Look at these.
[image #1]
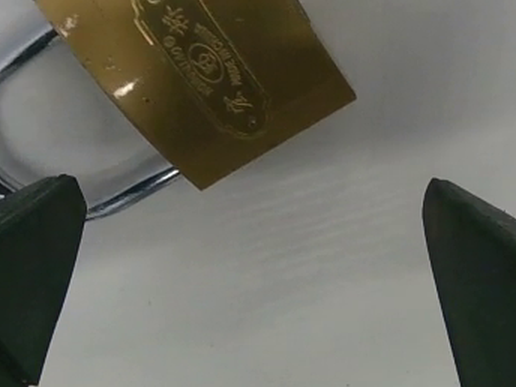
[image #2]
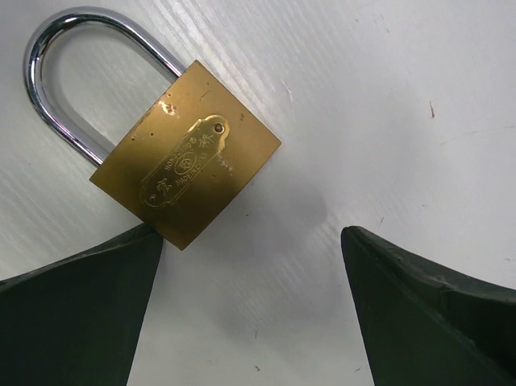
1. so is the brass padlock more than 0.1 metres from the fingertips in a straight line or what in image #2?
No.
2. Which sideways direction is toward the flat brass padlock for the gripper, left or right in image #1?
Left.
